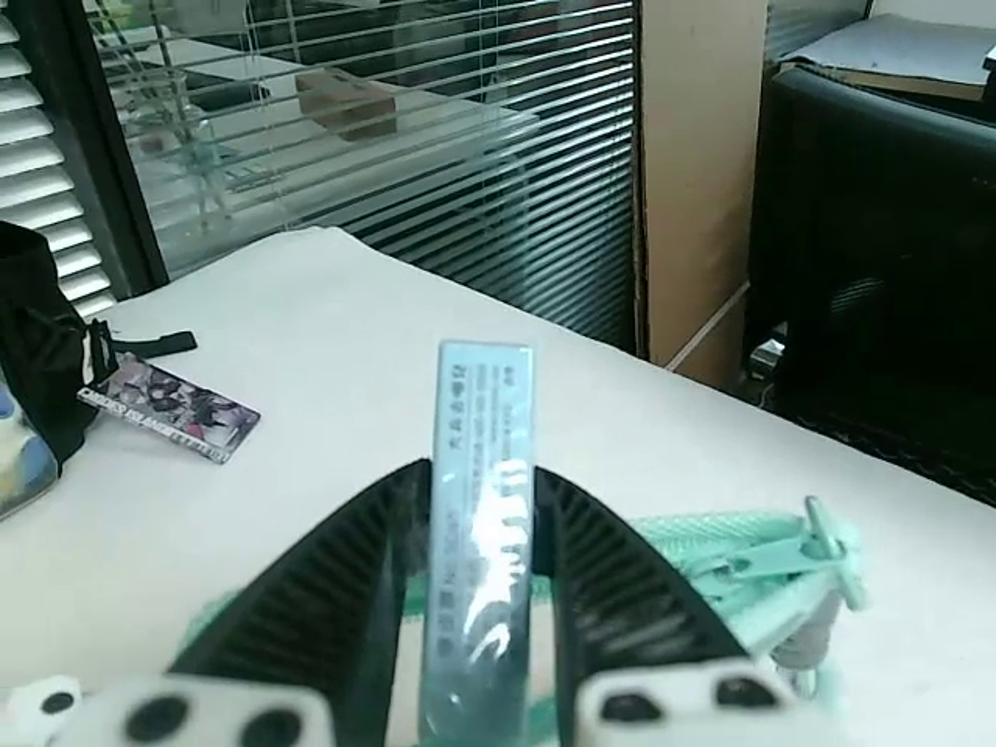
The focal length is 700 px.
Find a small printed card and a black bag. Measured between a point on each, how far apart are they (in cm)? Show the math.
Small printed card: pixel (171, 408), depth: about 45.2 cm
Black bag: pixel (33, 366), depth: about 39.8 cm
Offset across the image: about 5.9 cm
Depth offset = 45.2 - 39.8 = 5.4 cm
Total distance = sqrt(offset across the image^2 + depth offset^2) = sqrt(5.9^2 + 5.4^2) = 8.0 cm
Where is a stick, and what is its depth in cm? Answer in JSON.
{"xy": [481, 466], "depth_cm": 12.6}
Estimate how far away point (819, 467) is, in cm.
43.7
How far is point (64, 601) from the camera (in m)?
0.360
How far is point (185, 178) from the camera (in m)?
0.632
